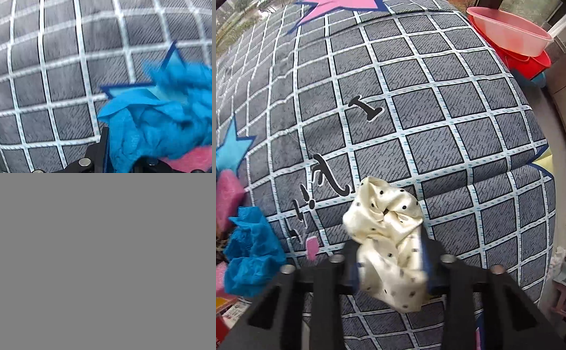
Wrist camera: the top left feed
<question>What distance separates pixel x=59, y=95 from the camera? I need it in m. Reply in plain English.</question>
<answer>The z-distance from the camera to pixel x=59, y=95 is 0.146 meters.</answer>
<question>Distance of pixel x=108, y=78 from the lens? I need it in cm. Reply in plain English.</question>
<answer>The depth of pixel x=108, y=78 is 14.4 centimeters.</answer>
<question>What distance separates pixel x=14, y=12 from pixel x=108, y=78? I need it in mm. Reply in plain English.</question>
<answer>The actual distance between pixel x=14, y=12 and pixel x=108, y=78 is close to 151 millimeters.</answer>
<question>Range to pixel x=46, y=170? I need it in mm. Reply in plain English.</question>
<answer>From the lens, pixel x=46, y=170 is about 143 millimeters away.</answer>
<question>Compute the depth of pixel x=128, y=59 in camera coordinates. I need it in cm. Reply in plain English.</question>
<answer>In this image, the depth of pixel x=128, y=59 is roughly 14.4 centimeters.</answer>
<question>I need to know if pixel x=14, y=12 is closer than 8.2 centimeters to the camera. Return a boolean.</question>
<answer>false</answer>
